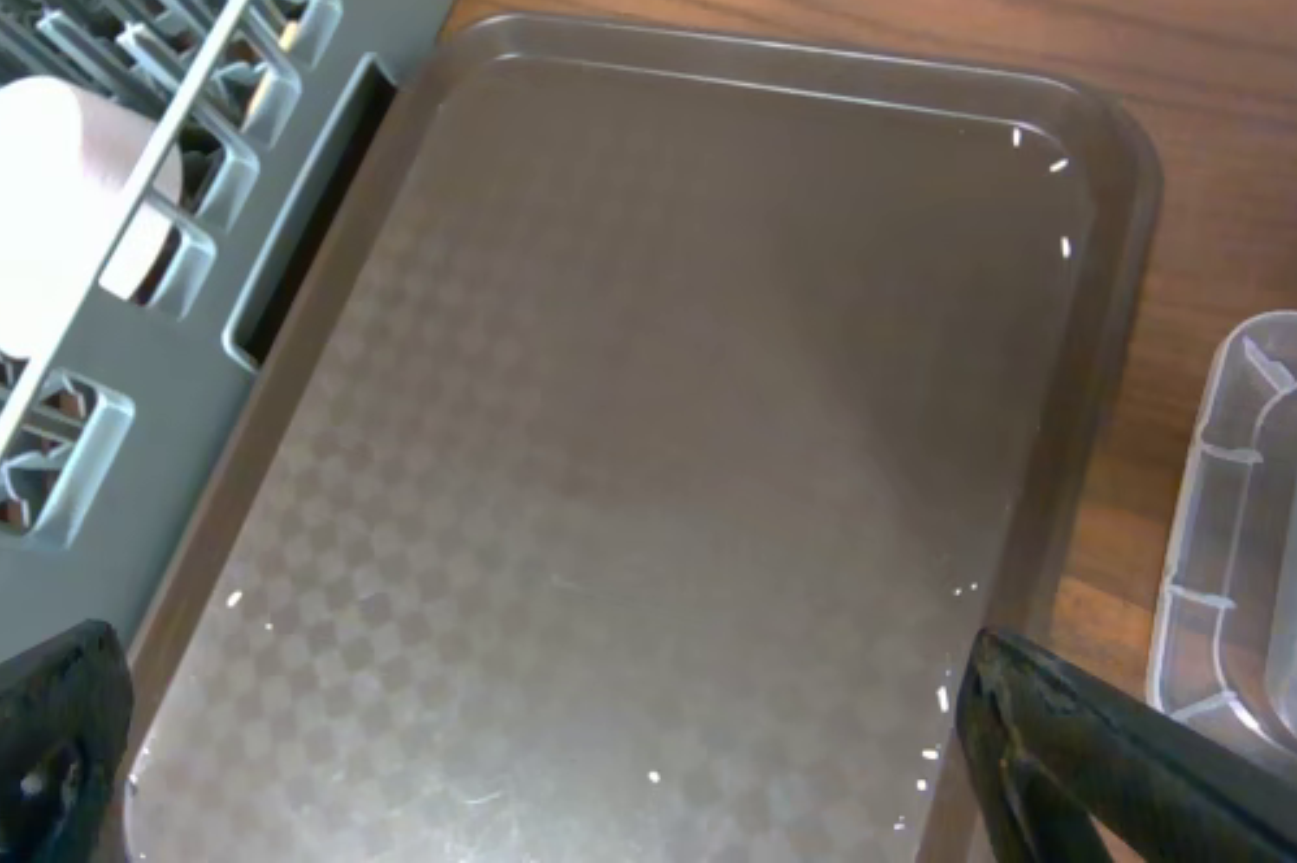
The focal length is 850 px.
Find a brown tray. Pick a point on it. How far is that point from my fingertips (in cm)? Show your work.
Where the fingertips would meet: pixel (531, 701), depth ≈ 9.5 cm
Brown tray: pixel (716, 300), depth ≈ 32.2 cm
Ahead = object depth − fingertip depth = 32.2 − 9.5 = 22.7 cm
Right of the fingertips ≈ 7.0 cm
Down from the fingertips ≈ -7.0 cm
Straight-line distance = √(ahead² + right² + down²) = √(22.7² + 7.0² + (-7.0)²) = 24.8 cm
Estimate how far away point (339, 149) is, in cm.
37.7
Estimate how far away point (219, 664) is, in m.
0.336
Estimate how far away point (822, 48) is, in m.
0.337
